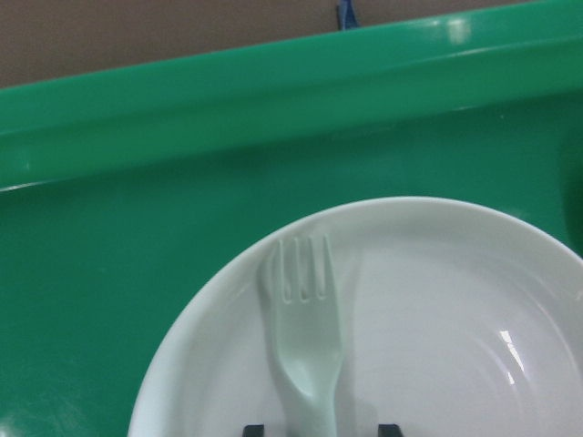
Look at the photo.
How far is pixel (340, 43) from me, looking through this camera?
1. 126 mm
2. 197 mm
1
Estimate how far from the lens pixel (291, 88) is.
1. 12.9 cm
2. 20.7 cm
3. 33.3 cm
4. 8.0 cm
1
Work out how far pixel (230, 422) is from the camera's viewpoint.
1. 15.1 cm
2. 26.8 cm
1
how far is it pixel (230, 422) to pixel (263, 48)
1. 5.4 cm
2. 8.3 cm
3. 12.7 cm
3
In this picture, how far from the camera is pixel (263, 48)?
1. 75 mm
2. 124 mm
2
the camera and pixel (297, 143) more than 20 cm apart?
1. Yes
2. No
2
